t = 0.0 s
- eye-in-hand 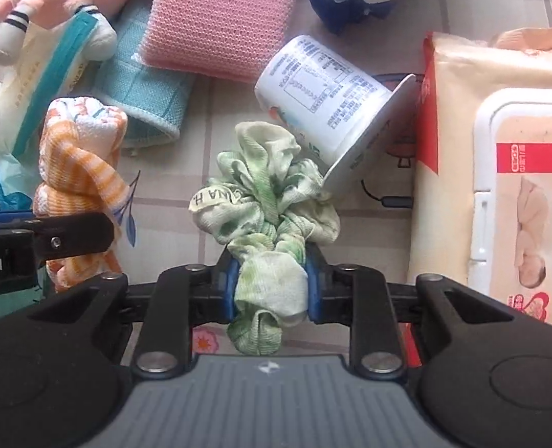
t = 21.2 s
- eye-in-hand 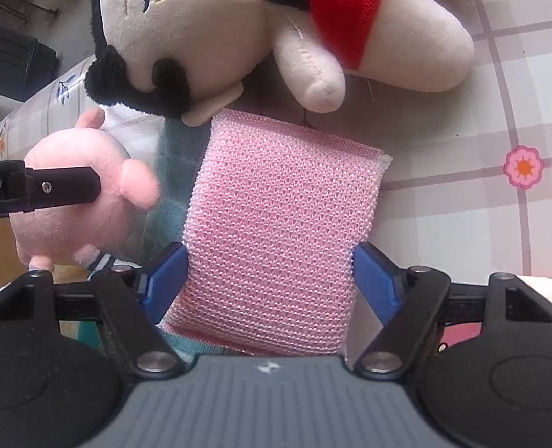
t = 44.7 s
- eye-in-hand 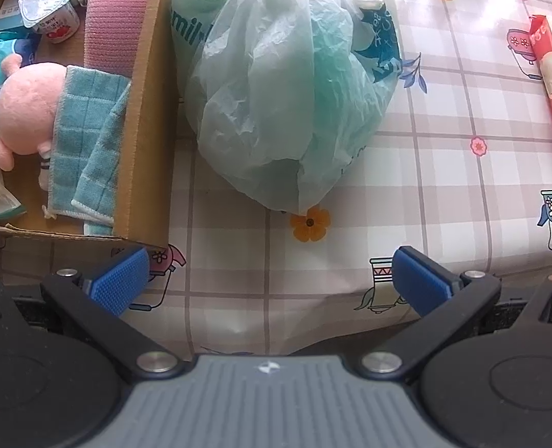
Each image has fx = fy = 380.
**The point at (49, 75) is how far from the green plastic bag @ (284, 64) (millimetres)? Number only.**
240

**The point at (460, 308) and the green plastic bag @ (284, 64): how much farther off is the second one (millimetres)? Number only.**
148

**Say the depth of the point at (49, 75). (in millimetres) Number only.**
303

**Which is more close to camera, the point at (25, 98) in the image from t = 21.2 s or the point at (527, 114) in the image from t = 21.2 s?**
point at (527, 114) in the image from t = 21.2 s

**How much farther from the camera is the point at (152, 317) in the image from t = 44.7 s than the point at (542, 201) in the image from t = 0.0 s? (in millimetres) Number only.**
227

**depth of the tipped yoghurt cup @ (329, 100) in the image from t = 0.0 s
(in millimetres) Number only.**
153

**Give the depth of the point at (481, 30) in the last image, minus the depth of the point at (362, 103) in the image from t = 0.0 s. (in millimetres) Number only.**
251

